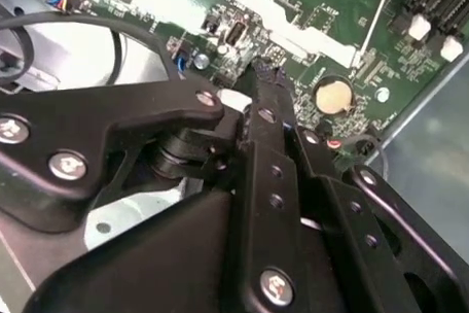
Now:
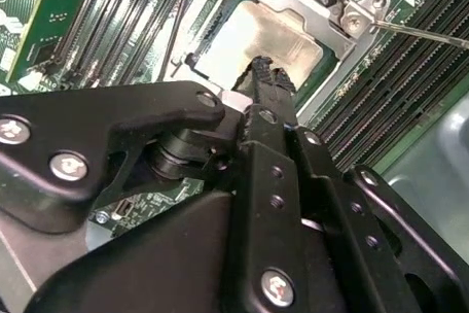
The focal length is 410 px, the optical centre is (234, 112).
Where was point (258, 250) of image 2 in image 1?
on the gripper
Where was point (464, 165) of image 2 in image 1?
out of view
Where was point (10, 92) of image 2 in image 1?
out of view
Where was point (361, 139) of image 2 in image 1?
out of view
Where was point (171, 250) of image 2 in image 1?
on the gripper
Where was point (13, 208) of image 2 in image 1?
on the gripper
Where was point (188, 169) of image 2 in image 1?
on the gripper
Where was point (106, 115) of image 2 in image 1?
on the gripper
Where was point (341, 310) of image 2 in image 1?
on the gripper
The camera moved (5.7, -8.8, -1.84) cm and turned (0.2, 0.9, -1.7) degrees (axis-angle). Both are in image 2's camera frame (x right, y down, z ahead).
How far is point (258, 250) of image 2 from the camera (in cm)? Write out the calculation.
Same point in image 1: it moves with the camera, so can't triangulate
Depth by eye: about 6.8 cm
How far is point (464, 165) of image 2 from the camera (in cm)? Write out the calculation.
Same point in image 1: out of view, so can't triangulate
Depth by eye: about 17.4 cm
